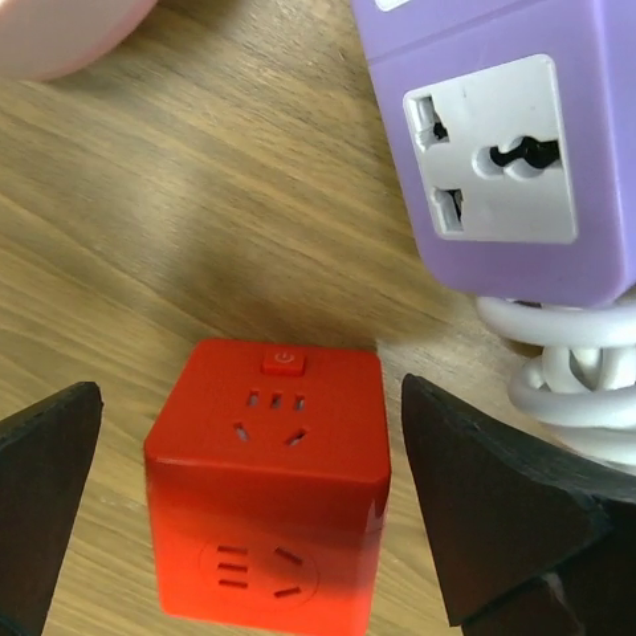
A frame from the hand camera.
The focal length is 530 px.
How far does the camera sit from the pink round socket? About 9.3 cm
what sideways move puts the gripper in line with the purple power strip? Right: 5.9 cm
Figure out whether the pink round socket lies left or right of the hand. Left
sideways offset the red cube adapter vs gripper Right: 0.5 cm
Give me the depth of the red cube adapter. About 12.2 cm
